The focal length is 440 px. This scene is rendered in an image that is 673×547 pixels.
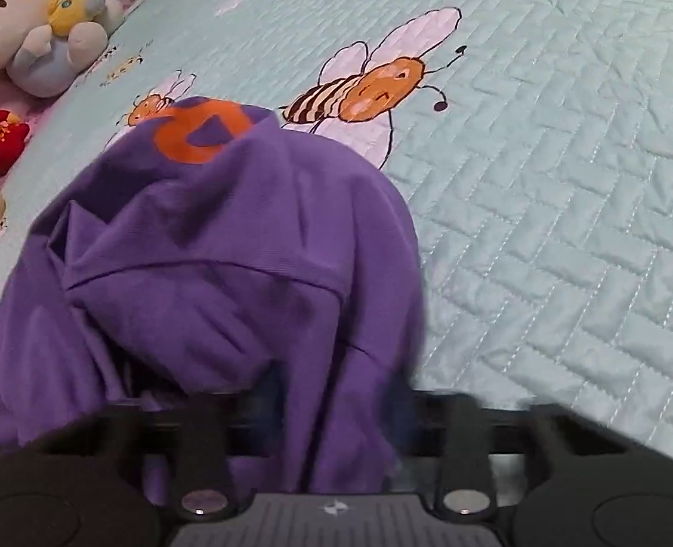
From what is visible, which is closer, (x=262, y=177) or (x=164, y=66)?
(x=262, y=177)

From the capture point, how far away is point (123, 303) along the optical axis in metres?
0.135

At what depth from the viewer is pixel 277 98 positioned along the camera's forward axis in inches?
13.06

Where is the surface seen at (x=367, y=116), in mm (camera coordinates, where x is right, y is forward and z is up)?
(19, 263, 98)

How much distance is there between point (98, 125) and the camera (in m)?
0.550

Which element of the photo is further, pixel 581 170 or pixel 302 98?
pixel 302 98

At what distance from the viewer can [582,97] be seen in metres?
0.195

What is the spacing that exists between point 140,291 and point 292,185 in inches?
2.40

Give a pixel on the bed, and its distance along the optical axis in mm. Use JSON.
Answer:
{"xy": [605, 175], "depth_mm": 168}

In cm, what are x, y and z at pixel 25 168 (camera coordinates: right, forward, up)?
(-60.8, 69.3, 20.3)

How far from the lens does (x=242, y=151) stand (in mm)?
143

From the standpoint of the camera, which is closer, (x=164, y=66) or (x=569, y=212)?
(x=569, y=212)

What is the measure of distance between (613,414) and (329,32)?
14.52 inches

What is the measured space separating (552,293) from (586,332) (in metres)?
0.021

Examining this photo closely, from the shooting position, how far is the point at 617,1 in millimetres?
219

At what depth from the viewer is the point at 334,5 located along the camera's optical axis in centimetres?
39.0

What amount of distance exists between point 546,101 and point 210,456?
227 mm

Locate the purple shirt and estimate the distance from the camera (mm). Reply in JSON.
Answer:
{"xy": [218, 259], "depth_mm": 135}

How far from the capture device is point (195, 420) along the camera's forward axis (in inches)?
3.21
